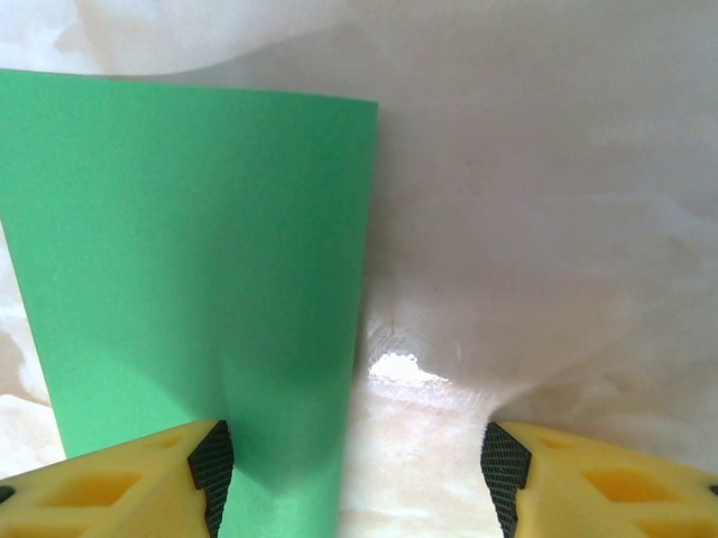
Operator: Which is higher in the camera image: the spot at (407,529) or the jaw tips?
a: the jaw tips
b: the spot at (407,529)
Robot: a
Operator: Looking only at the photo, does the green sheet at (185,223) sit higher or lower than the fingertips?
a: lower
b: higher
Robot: b
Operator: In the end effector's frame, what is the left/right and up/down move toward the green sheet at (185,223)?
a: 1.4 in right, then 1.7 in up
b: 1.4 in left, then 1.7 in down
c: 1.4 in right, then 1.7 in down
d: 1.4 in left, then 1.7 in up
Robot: d
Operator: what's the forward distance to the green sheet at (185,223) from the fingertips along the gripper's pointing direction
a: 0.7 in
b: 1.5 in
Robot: a
